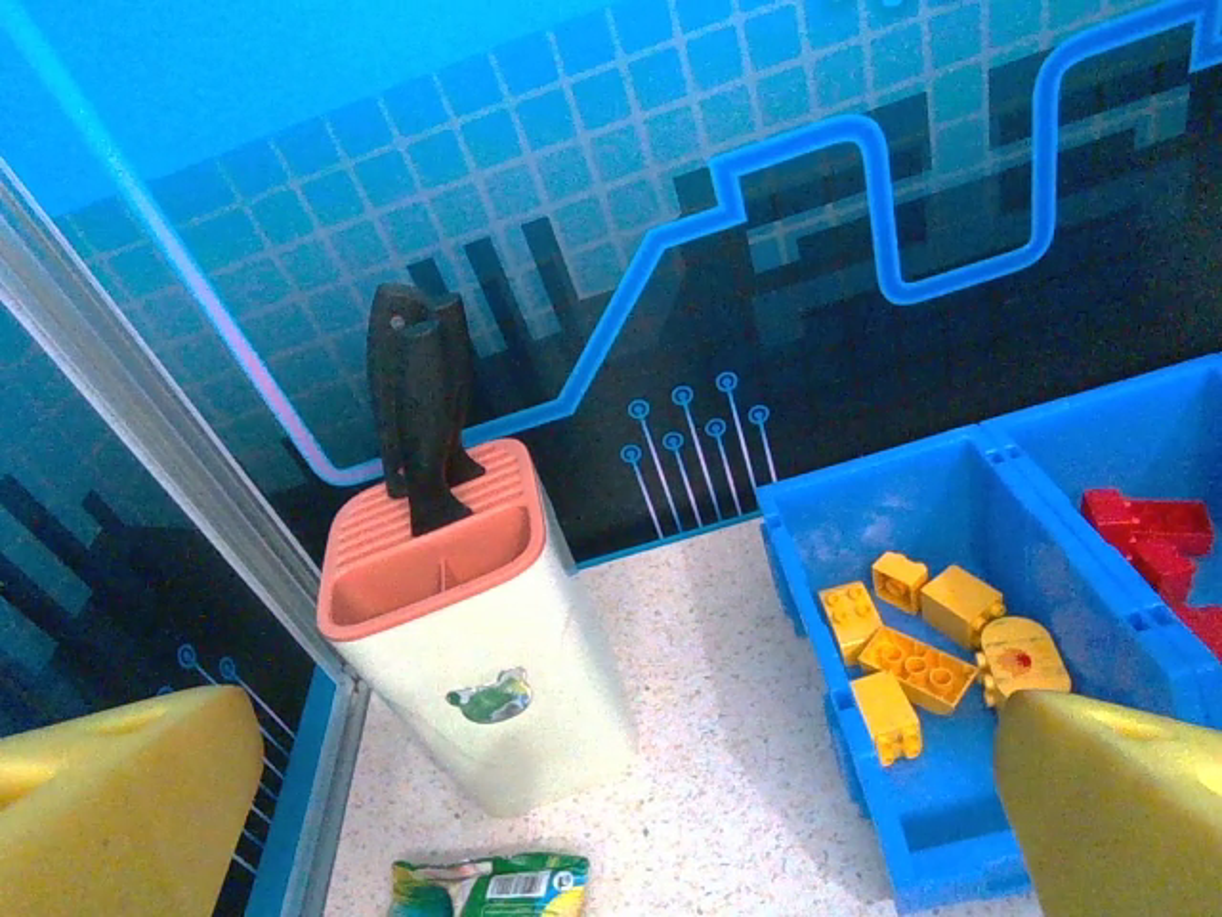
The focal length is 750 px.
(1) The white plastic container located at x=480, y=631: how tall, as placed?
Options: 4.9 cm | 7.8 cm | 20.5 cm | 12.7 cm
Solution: 20.5 cm
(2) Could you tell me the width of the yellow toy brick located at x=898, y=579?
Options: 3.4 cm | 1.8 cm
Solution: 3.4 cm
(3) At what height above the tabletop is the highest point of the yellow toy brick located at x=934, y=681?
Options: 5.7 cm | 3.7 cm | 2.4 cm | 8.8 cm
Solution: 2.4 cm
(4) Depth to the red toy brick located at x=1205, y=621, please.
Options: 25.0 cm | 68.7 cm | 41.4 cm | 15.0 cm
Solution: 41.4 cm
